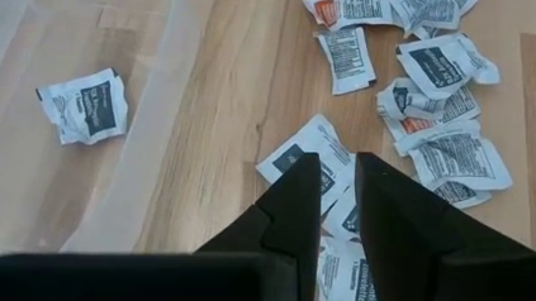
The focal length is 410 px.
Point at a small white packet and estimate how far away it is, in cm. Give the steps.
Location: (84, 103)
Edges: (50, 120), (125, 99)
Span in the image = sqrt((125 - 50)**2 + (120 - 99)**2) = 78 px
Real span ~ 4.9 cm
Distance from the camera = focal length * real span / span in the image = 410 * 4.9 / 78 = 25.8 cm
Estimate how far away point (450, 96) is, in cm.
25.8
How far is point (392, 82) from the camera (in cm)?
26.3
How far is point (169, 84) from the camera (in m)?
0.28
